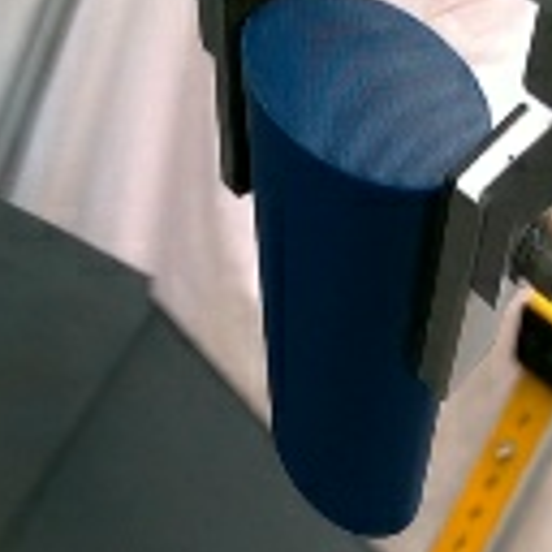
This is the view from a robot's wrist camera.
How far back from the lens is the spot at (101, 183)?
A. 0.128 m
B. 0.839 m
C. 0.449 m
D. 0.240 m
B.
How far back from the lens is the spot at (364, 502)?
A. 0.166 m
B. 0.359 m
A.
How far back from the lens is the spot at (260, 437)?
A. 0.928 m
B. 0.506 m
B.
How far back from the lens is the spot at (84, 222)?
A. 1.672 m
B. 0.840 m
B.
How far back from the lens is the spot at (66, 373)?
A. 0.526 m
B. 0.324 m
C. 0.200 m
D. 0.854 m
A.
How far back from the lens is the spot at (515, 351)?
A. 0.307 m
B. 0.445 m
B.
